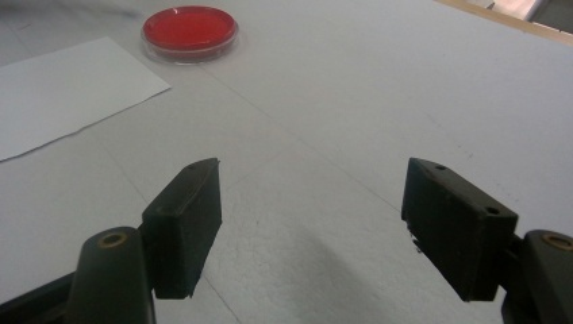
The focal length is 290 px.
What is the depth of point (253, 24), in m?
0.286
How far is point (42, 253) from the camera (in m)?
0.129
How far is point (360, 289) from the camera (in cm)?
12.6
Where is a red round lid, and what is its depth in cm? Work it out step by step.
Pixel: (193, 27)
Endpoints: (143, 28), (237, 28)
Span in pixels = 237 - 143 = 94 px
True span: about 7.6 cm
Distance from the camera = focal length * true span / span in pixels = 290 * 7.6 / 94 = 23.4 cm
